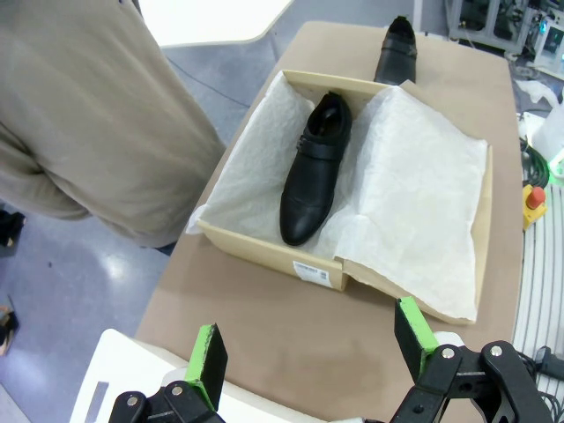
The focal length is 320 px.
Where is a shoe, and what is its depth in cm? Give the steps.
Position in the image: (306, 202)
Edge pixels: (292, 163), (336, 176)
Size in pixels = √((336 - 292)² + (176 - 163)²) = 46 px
Physical size ≈ 7.1 cm
Depth = focal length · physical size / size in pixels = 320 · 7.1 / 46 = 49.4 cm
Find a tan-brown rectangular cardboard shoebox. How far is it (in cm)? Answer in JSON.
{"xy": [278, 257], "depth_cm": 42.7}
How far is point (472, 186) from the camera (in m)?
0.427
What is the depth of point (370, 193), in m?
0.402
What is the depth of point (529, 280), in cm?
54.0
